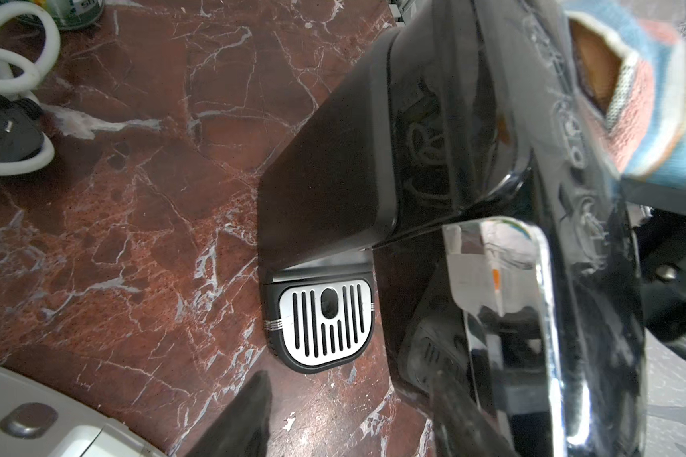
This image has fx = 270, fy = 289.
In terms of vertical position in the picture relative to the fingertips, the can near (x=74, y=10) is further up.
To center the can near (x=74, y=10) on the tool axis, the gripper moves 8.2 inches to the left and 5.4 inches up.
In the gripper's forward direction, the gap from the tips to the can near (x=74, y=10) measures 7.5 inches.
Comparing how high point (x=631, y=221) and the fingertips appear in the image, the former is higher.
